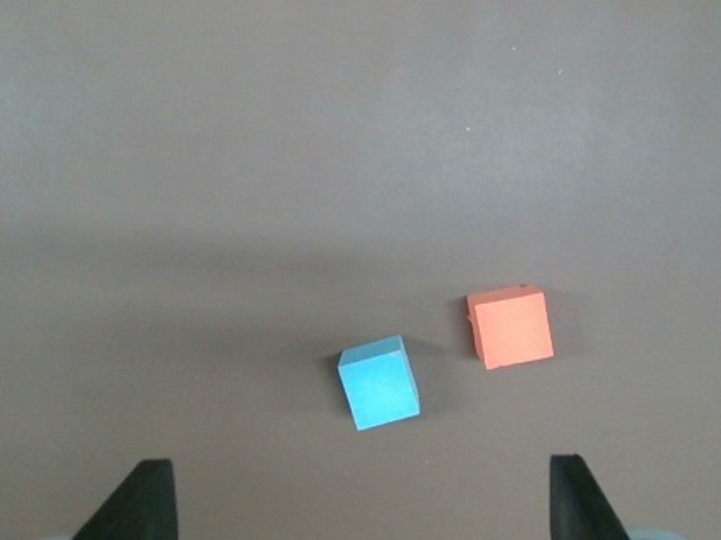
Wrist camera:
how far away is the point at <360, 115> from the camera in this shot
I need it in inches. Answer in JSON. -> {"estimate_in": 23.4}
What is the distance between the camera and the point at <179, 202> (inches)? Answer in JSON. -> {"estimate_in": 24.2}
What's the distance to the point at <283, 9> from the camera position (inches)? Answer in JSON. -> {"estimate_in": 23.0}
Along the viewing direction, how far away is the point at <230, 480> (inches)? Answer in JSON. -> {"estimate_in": 25.5}
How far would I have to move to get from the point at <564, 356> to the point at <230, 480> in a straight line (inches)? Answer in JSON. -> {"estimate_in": 13.8}
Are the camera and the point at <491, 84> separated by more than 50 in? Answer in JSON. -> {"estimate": false}
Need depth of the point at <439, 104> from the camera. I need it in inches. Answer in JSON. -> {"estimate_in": 23.2}
